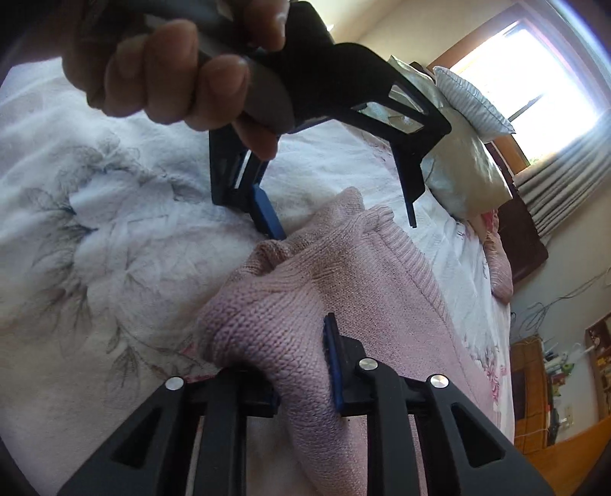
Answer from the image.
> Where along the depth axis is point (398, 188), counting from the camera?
approx. 40.8 centimeters
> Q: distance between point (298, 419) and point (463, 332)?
approx. 36.7 centimeters
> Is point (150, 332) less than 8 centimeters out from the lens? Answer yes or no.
no
